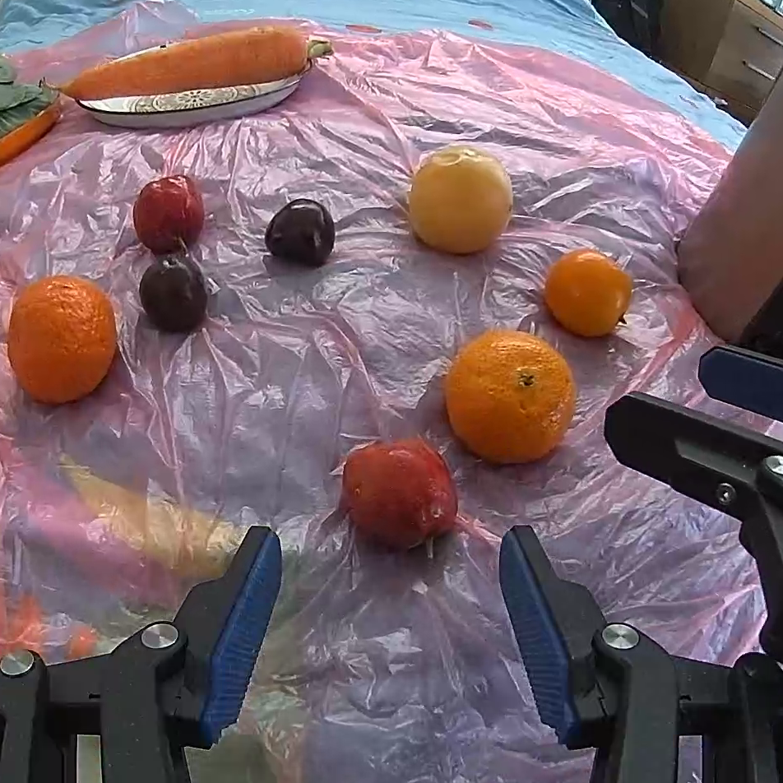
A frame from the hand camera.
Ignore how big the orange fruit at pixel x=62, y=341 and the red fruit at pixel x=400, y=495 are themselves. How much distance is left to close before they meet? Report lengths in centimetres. 8.7 cm.
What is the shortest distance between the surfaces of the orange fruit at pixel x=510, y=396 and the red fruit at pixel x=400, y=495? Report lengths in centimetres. 1.8 cm.
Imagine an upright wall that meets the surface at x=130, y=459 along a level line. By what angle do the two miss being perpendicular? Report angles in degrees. 0°.
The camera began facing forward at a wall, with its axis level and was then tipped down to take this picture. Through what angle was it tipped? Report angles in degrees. 53°.
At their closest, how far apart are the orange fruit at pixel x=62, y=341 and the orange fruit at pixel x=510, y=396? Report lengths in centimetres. 11.1 cm.
